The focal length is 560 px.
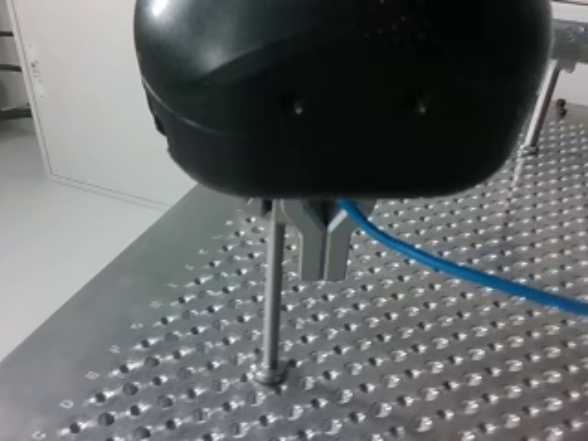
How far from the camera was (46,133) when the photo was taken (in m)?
1.680

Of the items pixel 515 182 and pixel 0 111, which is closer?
pixel 515 182

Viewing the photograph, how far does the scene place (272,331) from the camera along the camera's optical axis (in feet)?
0.906

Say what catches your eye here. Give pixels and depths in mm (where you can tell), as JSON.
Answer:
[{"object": "thin metal post", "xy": [274, 294], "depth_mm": 263}, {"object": "thin blue cable", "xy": [471, 276]}]

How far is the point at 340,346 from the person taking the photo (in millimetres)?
316

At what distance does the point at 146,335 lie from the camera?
0.312 meters

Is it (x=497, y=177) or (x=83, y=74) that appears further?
(x=83, y=74)

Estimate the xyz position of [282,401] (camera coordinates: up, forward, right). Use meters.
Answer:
(-0.091, 0.280, -0.006)

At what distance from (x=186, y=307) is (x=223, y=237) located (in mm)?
76

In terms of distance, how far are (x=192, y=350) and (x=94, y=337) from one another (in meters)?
0.055

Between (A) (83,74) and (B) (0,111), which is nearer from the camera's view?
(A) (83,74)

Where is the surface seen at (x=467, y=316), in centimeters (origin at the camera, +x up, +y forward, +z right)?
(-6.0, 34.7, 10.7)

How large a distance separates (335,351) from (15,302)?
122.8 cm

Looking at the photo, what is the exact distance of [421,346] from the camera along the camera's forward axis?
32.1 cm

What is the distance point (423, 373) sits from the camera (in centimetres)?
30.2

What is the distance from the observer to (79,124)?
63.77 inches

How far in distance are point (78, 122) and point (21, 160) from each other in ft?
1.294

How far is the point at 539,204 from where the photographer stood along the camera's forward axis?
46.3cm
